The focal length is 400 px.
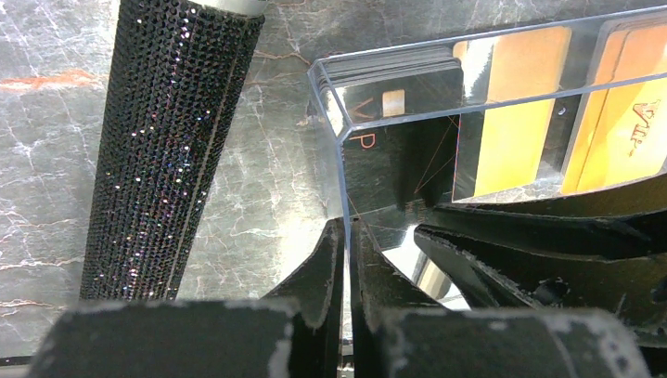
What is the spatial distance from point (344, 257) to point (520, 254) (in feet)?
0.174

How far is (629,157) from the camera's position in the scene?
20.4 cm

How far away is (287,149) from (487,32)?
0.337 ft

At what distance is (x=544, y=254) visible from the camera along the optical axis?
111 millimetres

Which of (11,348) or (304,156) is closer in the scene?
(304,156)

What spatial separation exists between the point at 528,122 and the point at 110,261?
0.639ft

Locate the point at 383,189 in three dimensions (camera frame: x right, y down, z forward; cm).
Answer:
(2.2, 0.0, 17.2)

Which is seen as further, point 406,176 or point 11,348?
point 11,348

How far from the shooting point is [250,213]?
0.201 meters

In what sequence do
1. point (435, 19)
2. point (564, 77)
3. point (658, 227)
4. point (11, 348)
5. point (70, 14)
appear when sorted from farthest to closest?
1. point (11, 348)
2. point (564, 77)
3. point (435, 19)
4. point (70, 14)
5. point (658, 227)

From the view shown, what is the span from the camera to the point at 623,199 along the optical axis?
0.108 meters

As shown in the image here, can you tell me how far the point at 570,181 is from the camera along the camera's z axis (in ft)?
0.677

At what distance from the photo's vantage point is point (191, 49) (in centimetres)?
11.1

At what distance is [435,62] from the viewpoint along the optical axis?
149 millimetres

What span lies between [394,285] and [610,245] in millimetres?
63

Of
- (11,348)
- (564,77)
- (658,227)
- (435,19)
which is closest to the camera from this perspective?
(658,227)

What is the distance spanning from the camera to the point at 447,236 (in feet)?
0.492

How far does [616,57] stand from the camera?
166 mm

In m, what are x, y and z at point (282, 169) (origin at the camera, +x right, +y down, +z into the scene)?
(-0.024, -0.009, 0.190)

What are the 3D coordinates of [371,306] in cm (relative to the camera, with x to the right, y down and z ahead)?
(0.7, 2.1, 7.4)

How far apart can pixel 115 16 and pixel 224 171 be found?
0.073 meters

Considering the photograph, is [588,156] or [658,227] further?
[588,156]

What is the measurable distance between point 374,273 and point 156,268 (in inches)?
4.05
